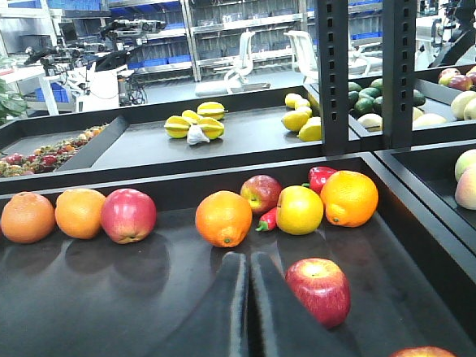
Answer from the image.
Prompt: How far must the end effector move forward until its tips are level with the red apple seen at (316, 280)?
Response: 27.7 cm from the fingertips.

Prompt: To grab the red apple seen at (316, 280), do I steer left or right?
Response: I'm going with right.

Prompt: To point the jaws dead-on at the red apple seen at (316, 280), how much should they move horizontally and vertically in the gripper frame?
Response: Go 7.6 cm to the right and 19.1 cm down.

